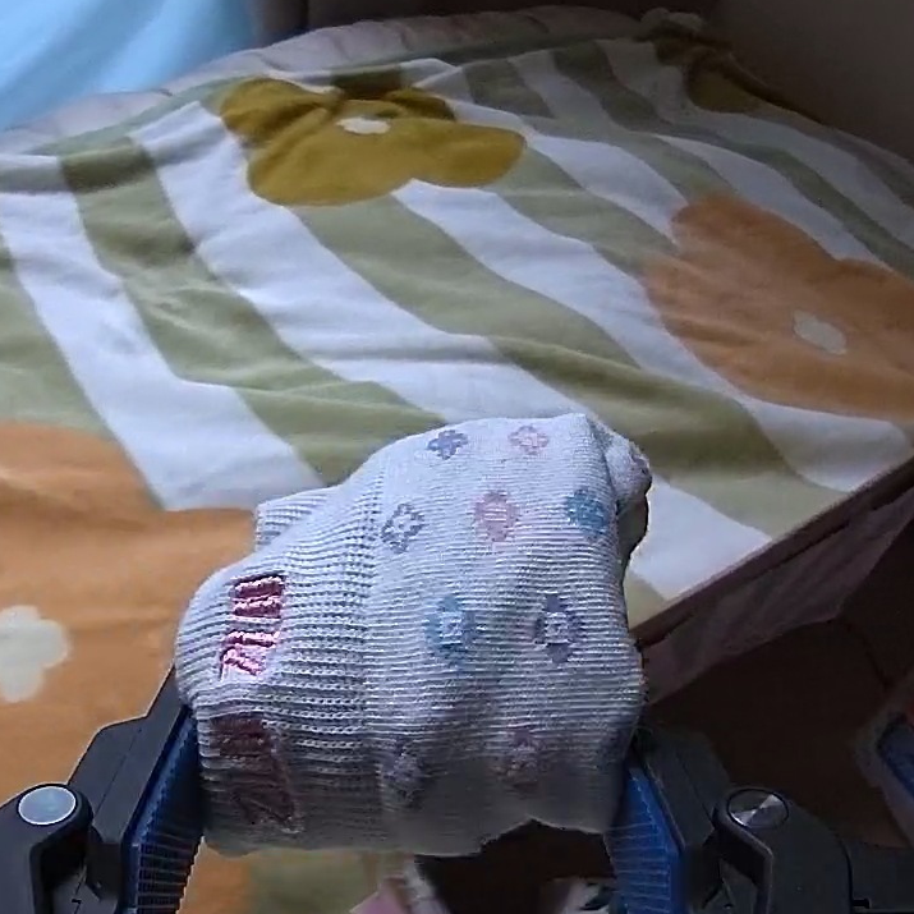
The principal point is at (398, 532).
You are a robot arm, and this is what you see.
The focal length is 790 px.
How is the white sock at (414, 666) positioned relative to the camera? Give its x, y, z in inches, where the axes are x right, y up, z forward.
(0.0, -0.9, 3.5)
